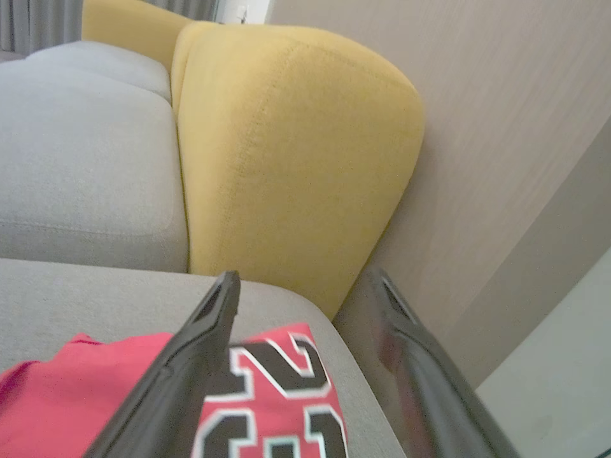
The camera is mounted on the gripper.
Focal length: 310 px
The spot at (7, 44) and the yellow backrest at (297, 159): distance, in cm? Format: JSON
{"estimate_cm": 358.2}
The spot at (316, 185) and the spot at (518, 224): distance, in cm? Format: JSON
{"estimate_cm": 25.7}
The spot at (342, 362) and the spot at (561, 88): distance, in cm? Format: JSON
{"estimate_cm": 38.8}
The spot at (515, 77) and the spot at (496, 292): distance, in cm? Format: JSON
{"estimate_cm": 26.9}
At what distance from the camera does the spot at (316, 185) appear, in cm? Format: JSON
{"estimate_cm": 44.5}
